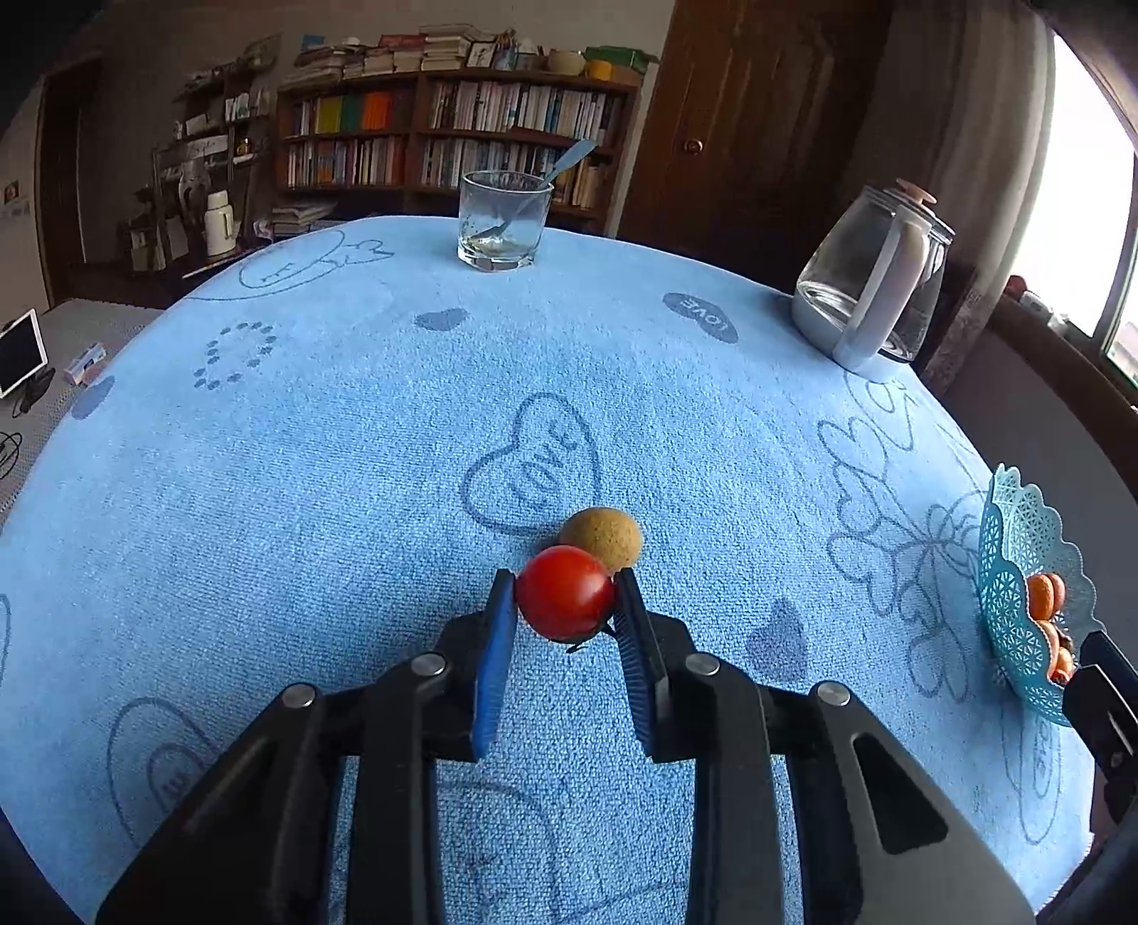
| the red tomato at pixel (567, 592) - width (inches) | 1.0 |
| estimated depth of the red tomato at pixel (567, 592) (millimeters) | 109 |
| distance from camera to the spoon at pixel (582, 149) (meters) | 0.249 |
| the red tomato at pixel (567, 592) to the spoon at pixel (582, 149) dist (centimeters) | 29.3 |
